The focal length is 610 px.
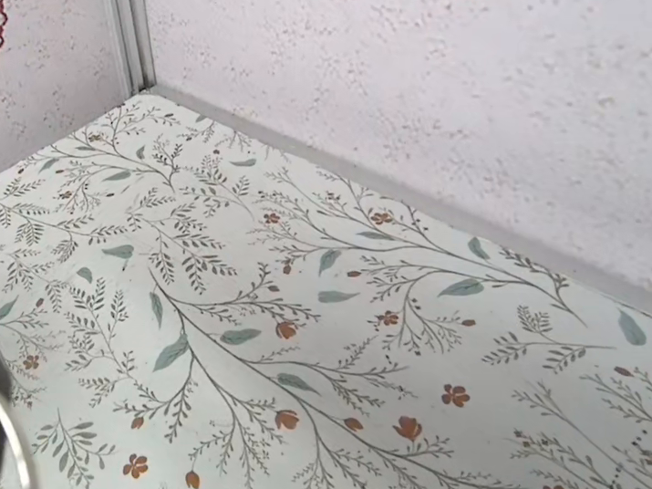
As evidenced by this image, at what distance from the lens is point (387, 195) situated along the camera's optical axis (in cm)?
61.0

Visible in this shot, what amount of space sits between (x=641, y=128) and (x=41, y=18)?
591 mm

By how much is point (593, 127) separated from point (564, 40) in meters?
0.063

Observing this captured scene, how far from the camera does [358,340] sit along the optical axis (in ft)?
1.580

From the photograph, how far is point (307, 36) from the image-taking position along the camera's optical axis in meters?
0.630

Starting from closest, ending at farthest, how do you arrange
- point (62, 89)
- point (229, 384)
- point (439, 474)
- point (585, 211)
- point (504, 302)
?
point (439, 474)
point (229, 384)
point (504, 302)
point (585, 211)
point (62, 89)

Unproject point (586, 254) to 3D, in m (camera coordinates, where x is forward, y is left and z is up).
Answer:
(0.571, -0.187, -0.006)

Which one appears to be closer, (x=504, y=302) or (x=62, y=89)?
(x=504, y=302)

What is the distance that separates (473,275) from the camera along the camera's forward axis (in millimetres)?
533

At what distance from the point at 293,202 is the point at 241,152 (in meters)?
0.099

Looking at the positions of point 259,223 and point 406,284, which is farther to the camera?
point 259,223

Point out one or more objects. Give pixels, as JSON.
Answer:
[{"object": "split ring", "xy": [30, 487]}]

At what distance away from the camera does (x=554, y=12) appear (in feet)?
1.633

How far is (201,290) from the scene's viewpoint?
51.2 cm

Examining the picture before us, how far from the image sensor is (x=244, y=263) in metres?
0.535

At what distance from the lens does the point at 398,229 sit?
1.879 ft

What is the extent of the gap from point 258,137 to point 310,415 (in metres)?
0.351

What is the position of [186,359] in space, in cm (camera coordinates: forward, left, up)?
(45.9, 10.5, -8.2)
